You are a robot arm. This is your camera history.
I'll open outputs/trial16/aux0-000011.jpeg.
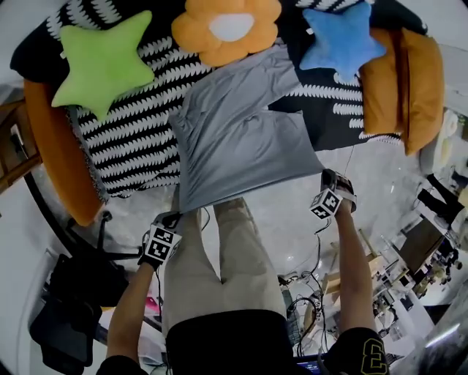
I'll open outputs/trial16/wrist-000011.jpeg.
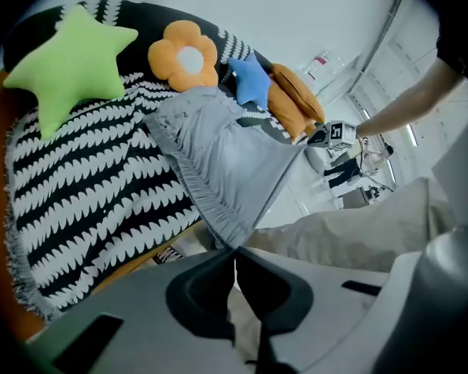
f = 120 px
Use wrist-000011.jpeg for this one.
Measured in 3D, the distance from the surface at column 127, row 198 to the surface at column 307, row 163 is 2650 millimetres.
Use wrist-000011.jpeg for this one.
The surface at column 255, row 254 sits 91 millimetres from the camera.
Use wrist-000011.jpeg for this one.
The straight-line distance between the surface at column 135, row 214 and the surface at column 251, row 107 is 711 millimetres.
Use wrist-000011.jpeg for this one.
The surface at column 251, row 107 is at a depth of 598 millimetres.
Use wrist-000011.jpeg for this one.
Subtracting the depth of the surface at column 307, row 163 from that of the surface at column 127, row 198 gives -1998 millimetres.
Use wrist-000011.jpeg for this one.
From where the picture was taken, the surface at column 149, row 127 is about 220 millimetres away.
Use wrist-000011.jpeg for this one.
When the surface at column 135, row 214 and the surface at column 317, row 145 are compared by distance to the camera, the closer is the surface at column 135, row 214.
